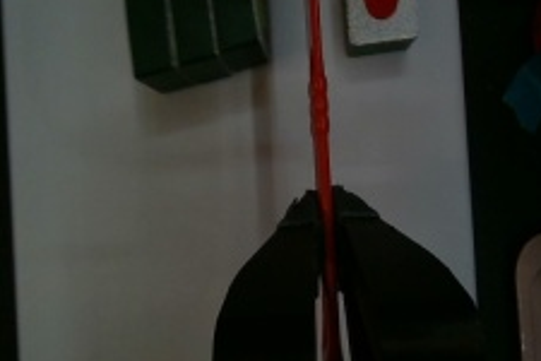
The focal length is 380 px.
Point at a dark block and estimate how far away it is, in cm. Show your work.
Location: (239, 8)
Edges: (214, 13), (259, 6)
Span in pixels = sqrt((259 - 214)^2 + (13 - 6)^2) = 46 px
Actual span ≈ 2.3 cm
Depth = focal length * actual span / span in pixels = 380 * 2.3 / 46 = 19.0 cm
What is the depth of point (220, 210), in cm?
23.0
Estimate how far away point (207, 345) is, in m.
0.229
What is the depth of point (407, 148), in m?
0.227
